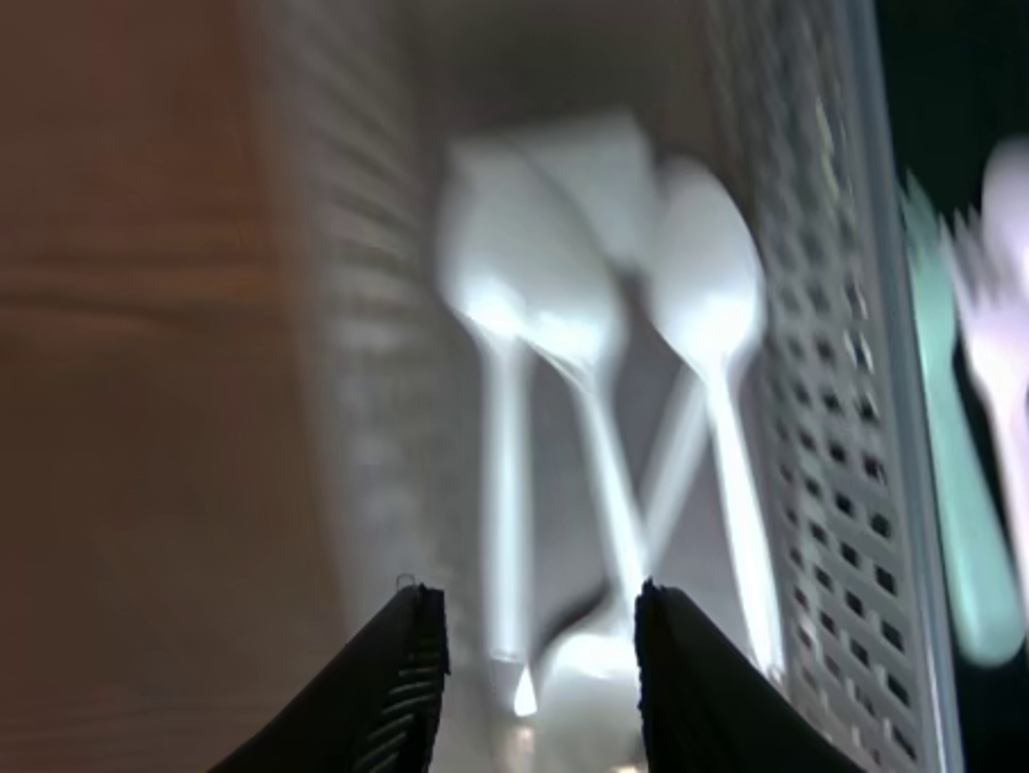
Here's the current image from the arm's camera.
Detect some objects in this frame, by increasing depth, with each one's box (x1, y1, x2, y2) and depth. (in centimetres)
white plastic spoon: [648, 161, 784, 682], 23.4 cm
green plastic fork: [900, 175, 1027, 666], 24.5 cm
white plastic spoon: [437, 152, 537, 703], 24.9 cm

